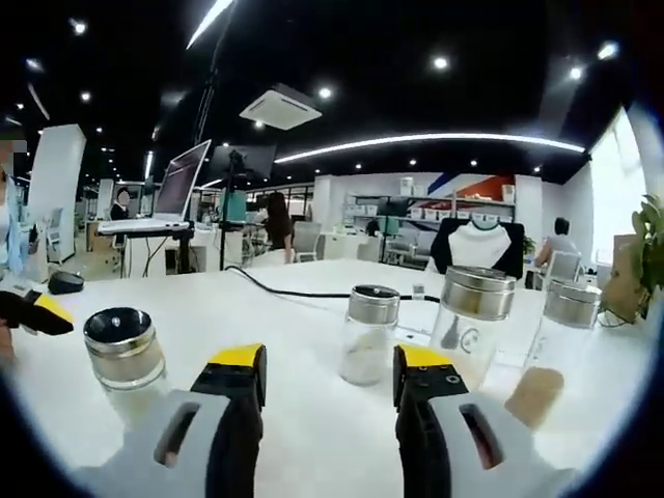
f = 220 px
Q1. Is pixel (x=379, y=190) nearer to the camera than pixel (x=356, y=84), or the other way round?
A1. pixel (x=356, y=84)

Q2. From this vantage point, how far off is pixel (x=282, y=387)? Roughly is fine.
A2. ~16cm

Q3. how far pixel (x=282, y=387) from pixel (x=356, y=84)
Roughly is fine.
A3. ~327cm

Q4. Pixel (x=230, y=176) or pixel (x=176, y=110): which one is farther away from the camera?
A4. pixel (x=176, y=110)

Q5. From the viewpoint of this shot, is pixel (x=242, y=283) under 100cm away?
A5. yes

